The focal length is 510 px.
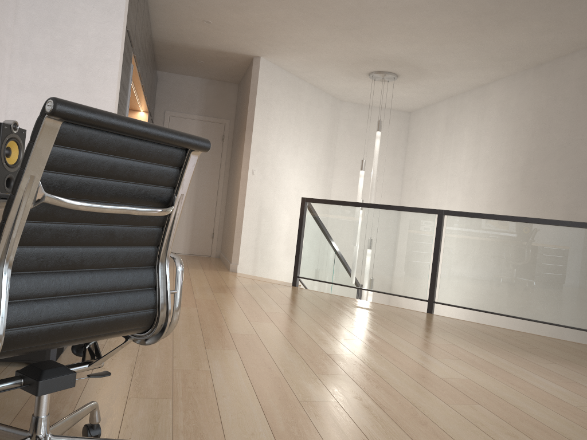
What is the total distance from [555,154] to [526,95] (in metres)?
0.90

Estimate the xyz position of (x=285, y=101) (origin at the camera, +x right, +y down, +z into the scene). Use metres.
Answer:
(-0.11, -1.60, 6.85)

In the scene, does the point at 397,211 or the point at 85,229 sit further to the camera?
the point at 397,211

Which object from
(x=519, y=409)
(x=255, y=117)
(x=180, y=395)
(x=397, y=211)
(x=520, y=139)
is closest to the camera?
(x=180, y=395)

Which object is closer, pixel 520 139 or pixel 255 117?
pixel 520 139

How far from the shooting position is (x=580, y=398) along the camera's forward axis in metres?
2.70

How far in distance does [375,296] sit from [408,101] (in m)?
3.20

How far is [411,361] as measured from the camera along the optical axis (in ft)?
10.1

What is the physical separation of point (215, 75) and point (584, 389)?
6.17 m

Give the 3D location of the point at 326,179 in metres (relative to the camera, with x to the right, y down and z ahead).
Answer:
(0.52, -0.65, 8.06)

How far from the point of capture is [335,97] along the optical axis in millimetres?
7994

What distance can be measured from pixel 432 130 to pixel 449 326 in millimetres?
4132

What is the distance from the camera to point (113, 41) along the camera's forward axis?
3.10m

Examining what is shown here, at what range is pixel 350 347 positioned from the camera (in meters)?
3.25

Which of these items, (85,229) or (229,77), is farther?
(229,77)

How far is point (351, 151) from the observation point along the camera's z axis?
8.29 metres

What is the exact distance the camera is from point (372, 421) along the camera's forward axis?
209 centimetres

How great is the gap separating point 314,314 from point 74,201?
330 cm

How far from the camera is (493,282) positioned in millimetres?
4603

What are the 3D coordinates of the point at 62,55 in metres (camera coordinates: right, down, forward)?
(-1.38, -0.99, 3.04)

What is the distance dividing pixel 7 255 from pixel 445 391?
220 centimetres

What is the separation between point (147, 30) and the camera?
4.92 metres

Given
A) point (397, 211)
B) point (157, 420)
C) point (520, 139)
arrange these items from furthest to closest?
point (520, 139), point (397, 211), point (157, 420)
